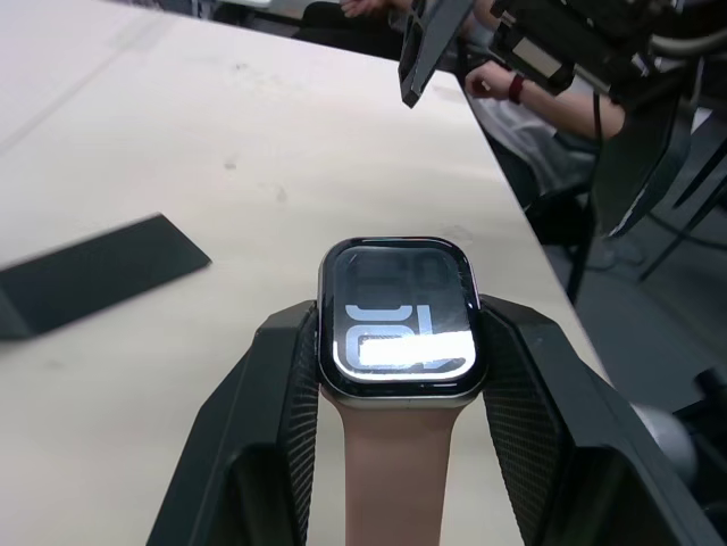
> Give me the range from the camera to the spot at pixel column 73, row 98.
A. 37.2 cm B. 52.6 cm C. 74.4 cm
A.
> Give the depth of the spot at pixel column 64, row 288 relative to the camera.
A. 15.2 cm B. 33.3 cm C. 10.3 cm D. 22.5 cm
D.
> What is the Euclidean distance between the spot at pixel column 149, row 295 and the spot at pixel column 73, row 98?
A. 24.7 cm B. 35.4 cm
A.
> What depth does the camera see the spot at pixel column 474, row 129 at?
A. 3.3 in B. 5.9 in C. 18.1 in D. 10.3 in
C.
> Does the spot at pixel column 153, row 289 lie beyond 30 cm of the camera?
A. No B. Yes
A.
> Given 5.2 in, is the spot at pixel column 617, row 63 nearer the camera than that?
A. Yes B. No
B.
